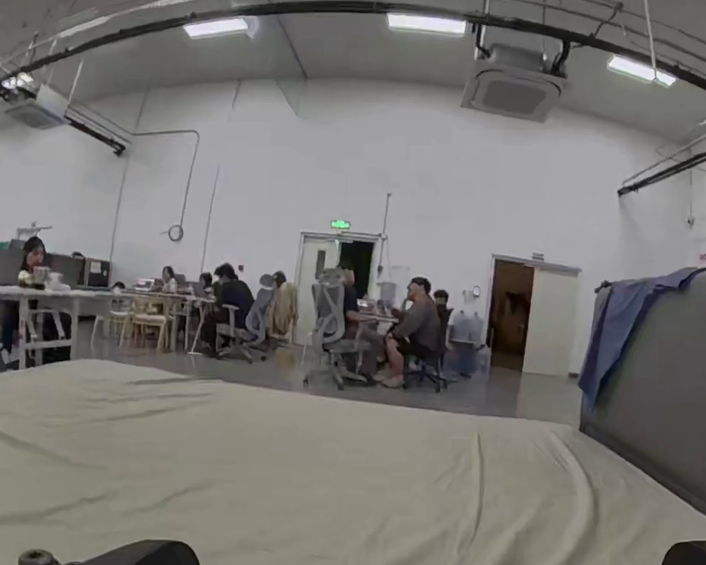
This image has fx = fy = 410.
**Which of these is closer to the viewer: point column 316, row 428 or point column 533, row 107? Reply in plain English.**
Point column 316, row 428 is nearer.

**What's the depth to point column 100, row 529? In metres, please. Roughly is fine. Reply in plain English.**
It's about 0.4m away.

**If you measured from the camera, would point column 447, row 387 or point column 223, row 219 be closer? Reply in plain English.**
That's point column 447, row 387.

**In terms of distance to the camera, which is greater: point column 154, row 400 or point column 459, row 167? Reply in plain English.**
It would be point column 459, row 167.

